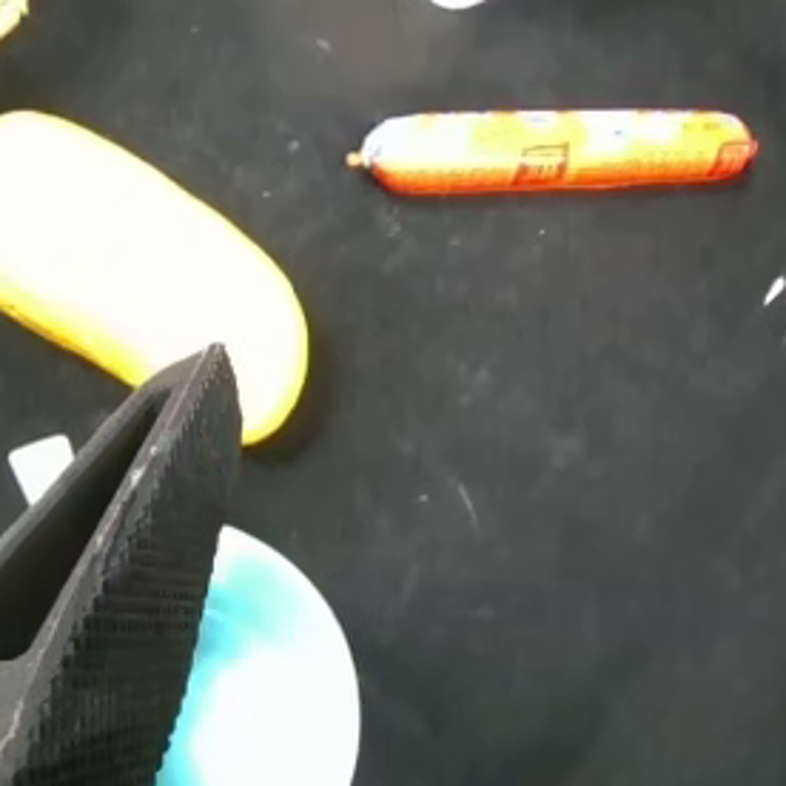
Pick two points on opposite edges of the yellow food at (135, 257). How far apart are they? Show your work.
True size ~ 5.6 cm
Endpoints: (81, 354), (177, 185)
Apparent size = sqrt((177 - 81)**2 + (354 - 185)**2) = 194 px
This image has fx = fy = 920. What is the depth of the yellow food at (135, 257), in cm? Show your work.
Depth = focal length * true size / apparent size = 920 * 5.6 / 194 = 26.6 cm
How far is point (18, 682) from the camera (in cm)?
7.1
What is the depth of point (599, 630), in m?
0.301
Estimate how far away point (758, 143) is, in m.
0.412
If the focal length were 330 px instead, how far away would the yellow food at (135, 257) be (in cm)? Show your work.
Depth = focal length * true size / apparent size = 330 * 5.6 / 194 = 9.5 cm
